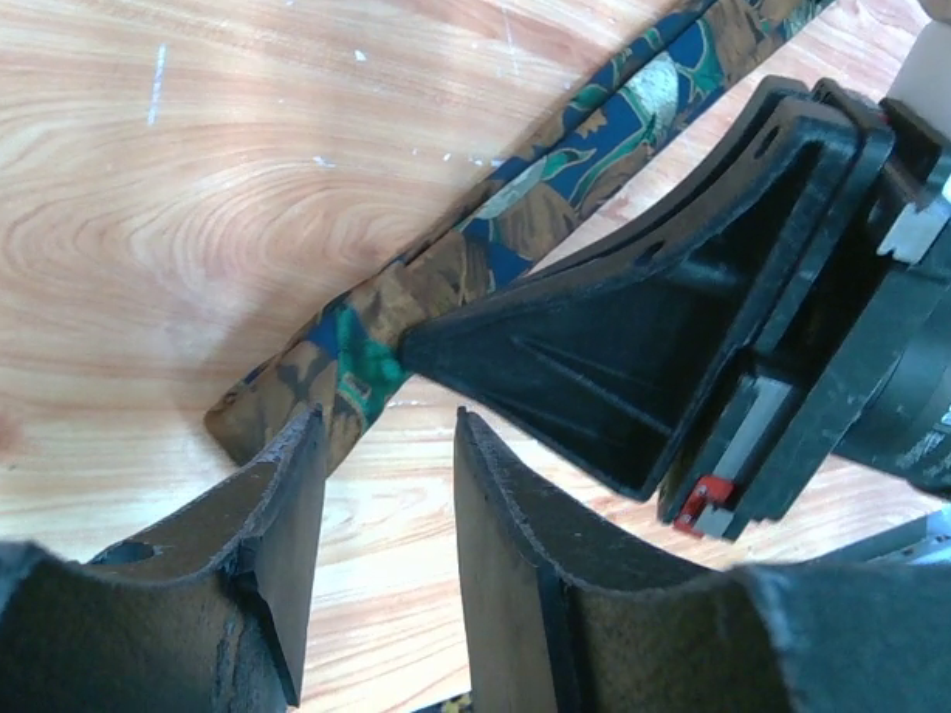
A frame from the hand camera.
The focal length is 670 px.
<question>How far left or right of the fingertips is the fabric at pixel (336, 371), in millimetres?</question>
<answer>Roughly 16 mm left for the fabric at pixel (336, 371).</answer>
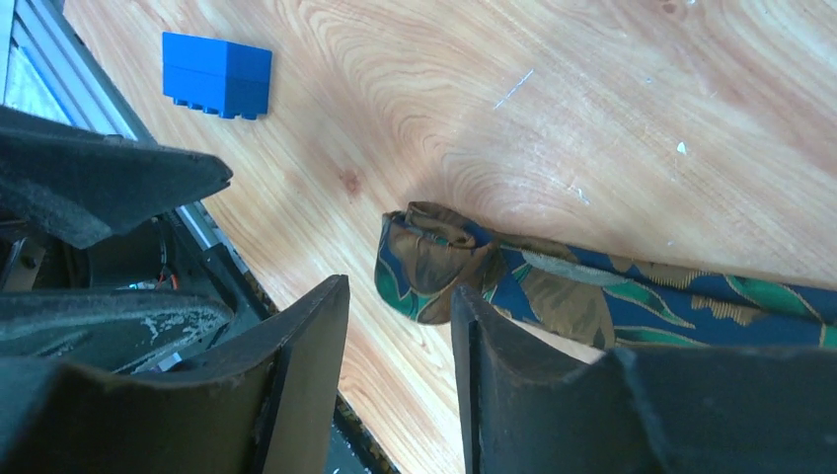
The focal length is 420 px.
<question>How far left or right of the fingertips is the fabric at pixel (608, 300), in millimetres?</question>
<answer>Roughly 84 mm right for the fabric at pixel (608, 300).</answer>
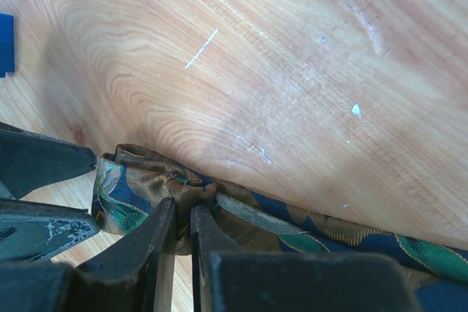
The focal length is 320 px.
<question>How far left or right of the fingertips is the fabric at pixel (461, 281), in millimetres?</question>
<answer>Roughly 91 mm right for the fabric at pixel (461, 281).</answer>
